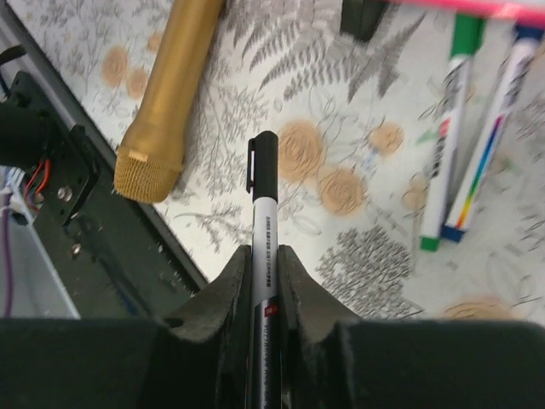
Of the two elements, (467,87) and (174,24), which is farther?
(174,24)

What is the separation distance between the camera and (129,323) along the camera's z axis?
0.109 feet

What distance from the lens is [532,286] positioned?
0.173 m

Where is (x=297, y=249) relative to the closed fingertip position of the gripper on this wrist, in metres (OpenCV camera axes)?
(0.019, 0.009, 0.087)

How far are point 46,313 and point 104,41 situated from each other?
282mm

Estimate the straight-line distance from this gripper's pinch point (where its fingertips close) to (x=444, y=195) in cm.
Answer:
10.0

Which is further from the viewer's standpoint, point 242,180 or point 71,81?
point 71,81

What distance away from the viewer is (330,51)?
9.18 inches

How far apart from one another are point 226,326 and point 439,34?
20.1 centimetres

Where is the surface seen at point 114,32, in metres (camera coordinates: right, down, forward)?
(-0.151, -0.163, 0.348)

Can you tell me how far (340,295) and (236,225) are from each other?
87 mm

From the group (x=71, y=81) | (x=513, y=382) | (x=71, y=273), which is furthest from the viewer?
(x=71, y=81)

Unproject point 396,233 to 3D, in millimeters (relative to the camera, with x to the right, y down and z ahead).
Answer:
(69, 16, 205)

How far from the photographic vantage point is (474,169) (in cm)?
17.9

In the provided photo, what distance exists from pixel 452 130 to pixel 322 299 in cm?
13.8

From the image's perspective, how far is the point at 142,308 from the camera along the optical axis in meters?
0.301

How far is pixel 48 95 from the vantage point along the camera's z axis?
397mm

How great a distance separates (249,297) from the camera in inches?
4.29

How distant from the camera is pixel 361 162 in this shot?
0.717 feet

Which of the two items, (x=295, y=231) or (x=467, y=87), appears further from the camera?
(x=295, y=231)

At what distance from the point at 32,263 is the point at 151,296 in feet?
0.618

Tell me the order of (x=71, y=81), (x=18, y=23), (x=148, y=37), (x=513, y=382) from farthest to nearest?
(x=18, y=23), (x=71, y=81), (x=148, y=37), (x=513, y=382)

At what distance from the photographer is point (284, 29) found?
252mm

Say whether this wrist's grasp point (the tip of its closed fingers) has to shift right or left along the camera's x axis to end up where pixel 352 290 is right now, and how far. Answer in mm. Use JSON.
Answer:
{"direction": "right", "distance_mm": 50}

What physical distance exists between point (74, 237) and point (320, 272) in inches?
9.95

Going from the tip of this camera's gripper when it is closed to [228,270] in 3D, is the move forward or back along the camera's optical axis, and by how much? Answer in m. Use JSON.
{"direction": "back", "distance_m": 0.036}

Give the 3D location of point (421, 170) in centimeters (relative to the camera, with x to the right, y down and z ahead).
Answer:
(8.1, -1.8, 20.1)
